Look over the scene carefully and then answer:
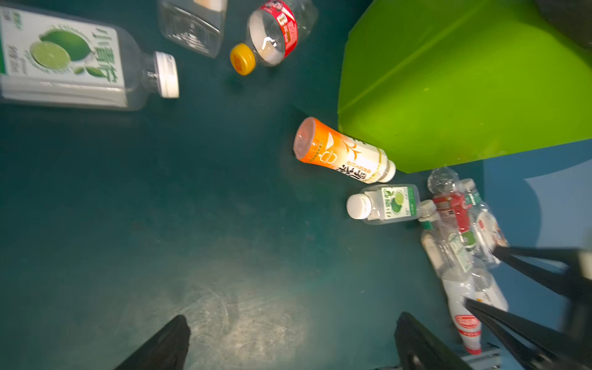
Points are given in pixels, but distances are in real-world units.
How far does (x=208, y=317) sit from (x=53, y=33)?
0.290 meters

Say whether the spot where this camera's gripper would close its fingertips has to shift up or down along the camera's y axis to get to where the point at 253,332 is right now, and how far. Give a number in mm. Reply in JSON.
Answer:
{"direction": "down", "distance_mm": 109}

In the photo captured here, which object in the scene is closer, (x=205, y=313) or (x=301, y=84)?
(x=205, y=313)

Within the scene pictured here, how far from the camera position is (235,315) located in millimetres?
264

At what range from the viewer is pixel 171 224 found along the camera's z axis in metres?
0.239

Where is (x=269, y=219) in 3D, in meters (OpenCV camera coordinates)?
(-0.032, 0.025, 0.294)

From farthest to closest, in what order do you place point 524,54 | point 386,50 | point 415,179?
point 415,179 → point 386,50 → point 524,54

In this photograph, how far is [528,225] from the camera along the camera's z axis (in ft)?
1.890

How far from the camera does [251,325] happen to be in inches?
10.70

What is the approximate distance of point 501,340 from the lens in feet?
0.701

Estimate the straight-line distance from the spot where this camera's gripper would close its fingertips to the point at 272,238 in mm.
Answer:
202

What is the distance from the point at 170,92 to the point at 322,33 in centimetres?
29.4

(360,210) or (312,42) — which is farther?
(312,42)

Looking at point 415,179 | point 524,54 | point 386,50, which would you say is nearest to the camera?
point 524,54

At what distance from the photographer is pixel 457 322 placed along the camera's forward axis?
0.469 meters

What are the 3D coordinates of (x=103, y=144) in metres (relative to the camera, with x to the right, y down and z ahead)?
(-0.197, -0.056, 0.216)

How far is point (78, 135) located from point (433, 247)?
57.1 centimetres

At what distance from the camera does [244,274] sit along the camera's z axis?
27.3cm

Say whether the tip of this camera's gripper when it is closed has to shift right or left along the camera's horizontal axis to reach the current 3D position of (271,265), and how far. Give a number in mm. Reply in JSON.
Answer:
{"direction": "left", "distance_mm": 28}

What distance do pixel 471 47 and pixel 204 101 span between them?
29.3 centimetres

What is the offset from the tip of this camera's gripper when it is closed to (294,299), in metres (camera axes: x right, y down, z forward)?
(0.005, 0.083, 0.209)

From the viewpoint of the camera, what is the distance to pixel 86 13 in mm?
219

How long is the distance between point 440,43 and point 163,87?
0.294 m

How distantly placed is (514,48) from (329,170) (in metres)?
0.228

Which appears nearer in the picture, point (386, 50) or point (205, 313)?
point (205, 313)

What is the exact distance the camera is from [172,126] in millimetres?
247

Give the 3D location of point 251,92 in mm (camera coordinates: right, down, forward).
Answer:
(-59, -145, 297)
